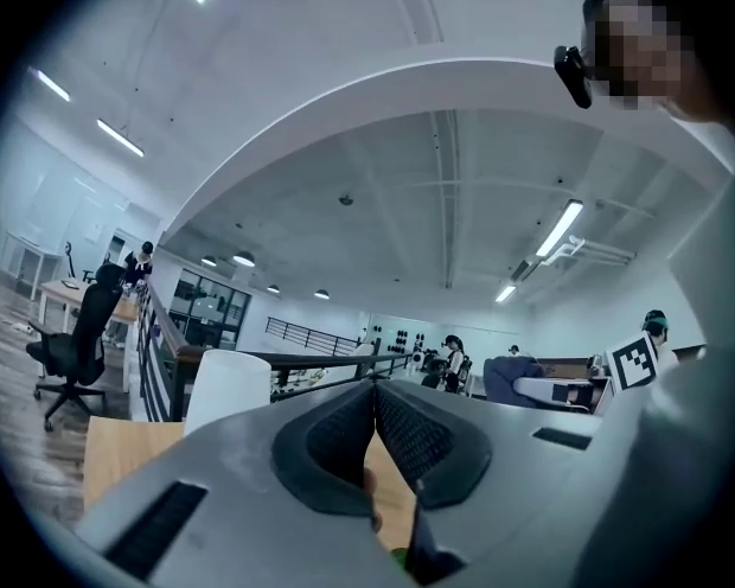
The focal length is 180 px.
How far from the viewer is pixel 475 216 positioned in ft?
8.186

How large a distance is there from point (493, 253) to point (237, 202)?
18.268 feet

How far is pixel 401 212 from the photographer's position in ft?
9.396

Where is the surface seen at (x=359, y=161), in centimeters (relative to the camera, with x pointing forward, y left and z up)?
(210.3, 10.6, 179.6)

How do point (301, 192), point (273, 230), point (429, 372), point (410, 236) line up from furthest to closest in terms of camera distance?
point (273, 230)
point (410, 236)
point (301, 192)
point (429, 372)

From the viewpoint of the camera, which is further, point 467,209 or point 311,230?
point 311,230

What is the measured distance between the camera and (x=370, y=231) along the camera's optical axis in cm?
358.6

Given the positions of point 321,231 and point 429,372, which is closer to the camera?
point 429,372

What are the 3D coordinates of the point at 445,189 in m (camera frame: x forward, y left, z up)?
(2.196, -1.093, 1.483)

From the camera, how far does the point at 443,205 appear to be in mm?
2440

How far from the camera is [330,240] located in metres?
4.137

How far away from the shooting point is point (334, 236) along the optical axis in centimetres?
396.4

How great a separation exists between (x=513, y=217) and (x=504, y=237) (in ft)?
1.806

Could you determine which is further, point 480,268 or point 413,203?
point 480,268

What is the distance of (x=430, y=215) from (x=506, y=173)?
130.9 centimetres

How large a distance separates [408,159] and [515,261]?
3.100 meters

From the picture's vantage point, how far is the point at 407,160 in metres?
1.940

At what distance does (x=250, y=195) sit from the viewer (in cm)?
294.7

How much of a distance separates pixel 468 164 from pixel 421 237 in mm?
1736

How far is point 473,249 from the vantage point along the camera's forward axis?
330.6 cm

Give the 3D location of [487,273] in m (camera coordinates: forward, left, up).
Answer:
(3.964, -3.002, 0.518)

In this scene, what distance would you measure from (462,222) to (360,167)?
1.869 metres

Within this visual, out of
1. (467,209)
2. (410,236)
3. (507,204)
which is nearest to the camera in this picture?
(507,204)
